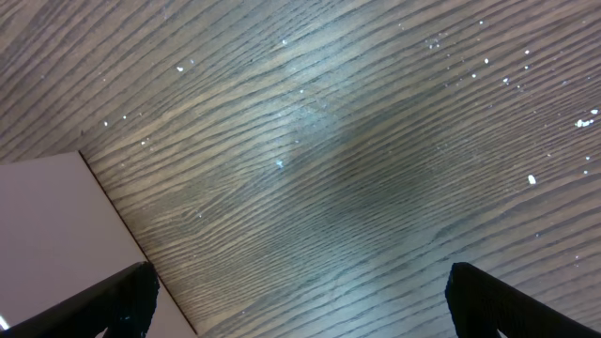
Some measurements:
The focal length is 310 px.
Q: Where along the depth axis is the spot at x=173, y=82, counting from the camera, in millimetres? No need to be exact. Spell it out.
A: two hundred twenty-one millimetres
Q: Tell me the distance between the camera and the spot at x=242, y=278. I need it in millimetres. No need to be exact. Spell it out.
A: two hundred forty-seven millimetres
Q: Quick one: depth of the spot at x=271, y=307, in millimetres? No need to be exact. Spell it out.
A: two hundred forty-nine millimetres
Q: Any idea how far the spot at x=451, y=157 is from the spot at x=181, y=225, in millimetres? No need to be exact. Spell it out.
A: two hundred eight millimetres
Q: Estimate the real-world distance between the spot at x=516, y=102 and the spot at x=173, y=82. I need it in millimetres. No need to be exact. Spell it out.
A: two hundred thirty-three millimetres
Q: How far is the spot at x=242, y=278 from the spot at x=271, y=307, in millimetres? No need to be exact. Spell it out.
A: thirty-four millimetres
